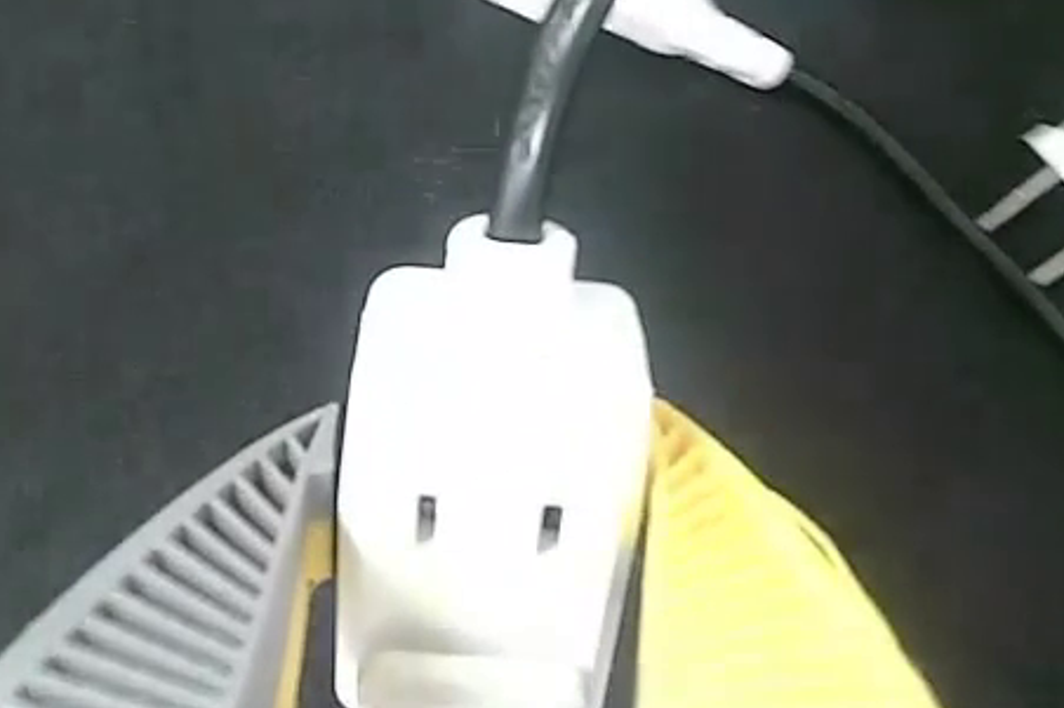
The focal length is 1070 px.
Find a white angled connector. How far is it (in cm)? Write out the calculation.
Location: (495, 445)
Opposite edges: (337, 521), (631, 558)
Size in the image = √((631 - 337)² + (558 - 521)²) = 296 px
True size ≈ 3.0 cm
Depth = focal length · true size / size in the image = 1070 · 3.0 / 296 = 10.8 cm
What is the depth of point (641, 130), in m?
0.191
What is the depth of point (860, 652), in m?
0.089
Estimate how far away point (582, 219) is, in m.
0.192
